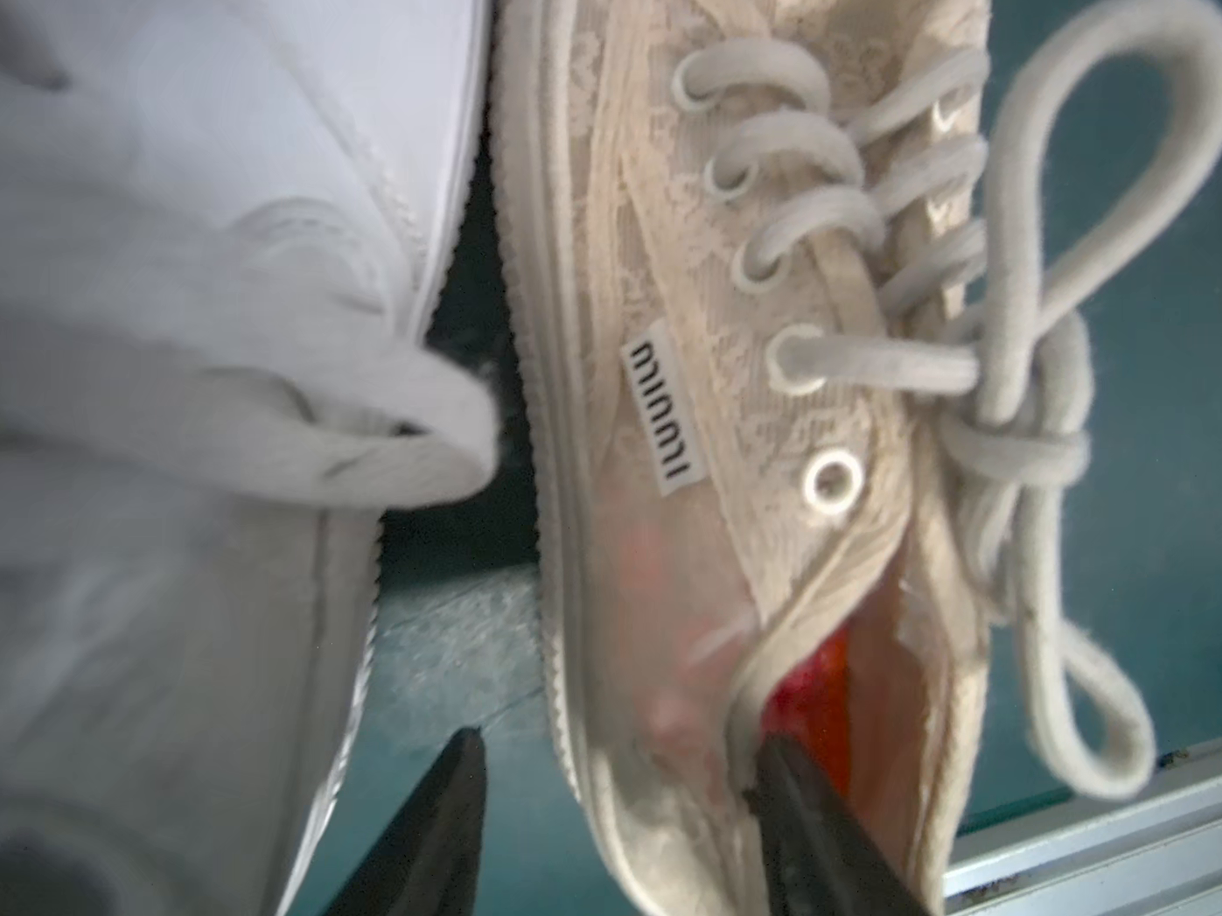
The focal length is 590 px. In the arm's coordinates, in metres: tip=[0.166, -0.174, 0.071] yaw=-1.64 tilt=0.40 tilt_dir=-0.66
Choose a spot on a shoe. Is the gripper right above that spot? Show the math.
Shoe: at (810, 442)
Spot straight below the gripper: (627, 775)
Gap right in the picture ≈ 0.024 m
Gap up in the picture ≈ 0.052 m
Picture right, in the arm's axes = (cos(yaw), sin(yaw)) = (cos(-1.64), sin(-1.64)) = (-0.069, -0.998)
Picture up, in the arm's axes = (-sin(yaw), cos(yaw)) = (0.998, -0.069)
Move = gap right * picture right + gap up * picture up = 0.024 * (-0.069, -0.998) + 0.052 * (0.998, -0.069) = (0.050, -0.028) m
Goal = tip + move = (0.166, -0.174) + (0.050, -0.028) = (0.216, -0.202) m
Length of the move = sqrt(0.050^2 + (-0.028)^2) = 0.057 m
Lined up (within 0.02 m)? 0.057 >= 0.02, so no
